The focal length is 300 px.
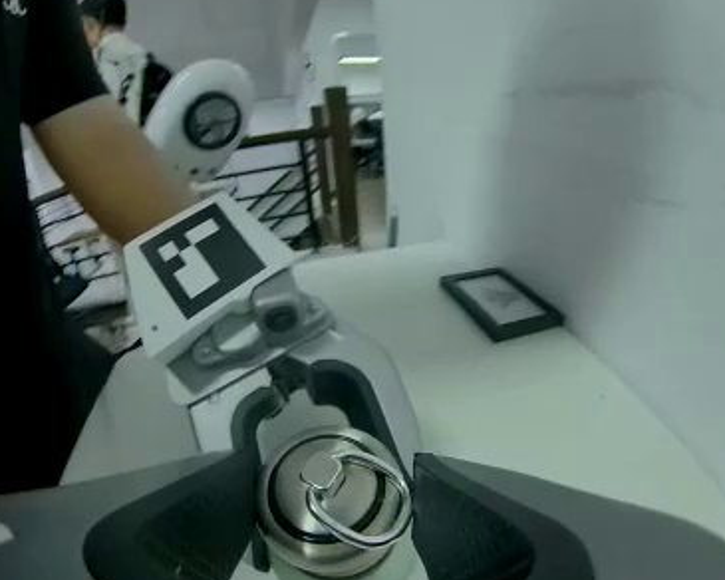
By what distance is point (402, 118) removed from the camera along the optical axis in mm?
724

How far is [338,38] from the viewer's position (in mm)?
3101

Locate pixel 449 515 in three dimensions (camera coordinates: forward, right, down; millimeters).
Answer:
(67, 25, 60)

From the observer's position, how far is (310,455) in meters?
0.093

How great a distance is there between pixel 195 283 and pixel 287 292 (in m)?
0.045

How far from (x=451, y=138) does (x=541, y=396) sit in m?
0.473

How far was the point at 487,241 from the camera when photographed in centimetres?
49.1

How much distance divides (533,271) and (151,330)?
0.440 m

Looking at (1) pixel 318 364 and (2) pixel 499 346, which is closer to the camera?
(1) pixel 318 364

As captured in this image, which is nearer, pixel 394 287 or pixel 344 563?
pixel 344 563

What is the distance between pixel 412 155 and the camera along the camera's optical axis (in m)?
0.719

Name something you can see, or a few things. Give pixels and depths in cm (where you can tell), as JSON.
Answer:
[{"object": "round ring handle", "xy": [354, 493]}, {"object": "steel lid", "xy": [296, 553], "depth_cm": 7.5}]

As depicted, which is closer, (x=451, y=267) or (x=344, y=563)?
(x=344, y=563)

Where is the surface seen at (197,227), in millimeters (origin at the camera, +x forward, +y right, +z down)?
(144, -86, -34)

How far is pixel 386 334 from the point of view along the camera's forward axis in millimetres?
364

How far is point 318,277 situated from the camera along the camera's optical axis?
1.650 feet

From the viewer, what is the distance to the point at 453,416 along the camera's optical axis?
0.260 m

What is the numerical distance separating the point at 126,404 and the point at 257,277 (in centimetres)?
28.9
